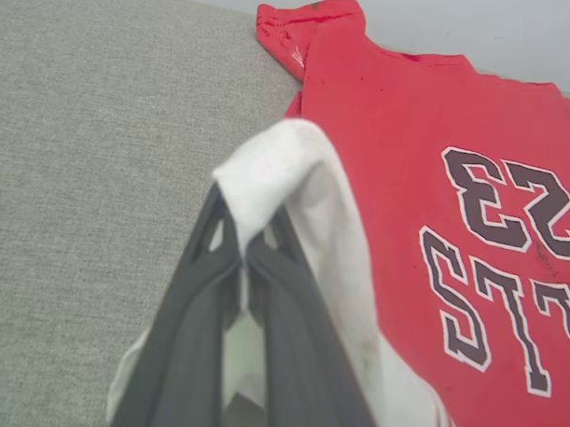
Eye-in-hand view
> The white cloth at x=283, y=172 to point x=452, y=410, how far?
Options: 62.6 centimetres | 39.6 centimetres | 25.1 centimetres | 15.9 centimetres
15.9 centimetres
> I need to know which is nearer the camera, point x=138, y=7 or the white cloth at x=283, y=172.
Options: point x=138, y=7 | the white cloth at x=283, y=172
the white cloth at x=283, y=172
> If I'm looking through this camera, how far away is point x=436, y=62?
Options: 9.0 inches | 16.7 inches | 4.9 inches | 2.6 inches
16.7 inches
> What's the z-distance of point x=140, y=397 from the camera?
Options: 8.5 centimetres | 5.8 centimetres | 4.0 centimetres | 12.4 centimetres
5.8 centimetres
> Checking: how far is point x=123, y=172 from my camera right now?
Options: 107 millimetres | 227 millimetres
227 millimetres
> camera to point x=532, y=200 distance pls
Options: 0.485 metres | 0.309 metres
0.309 metres
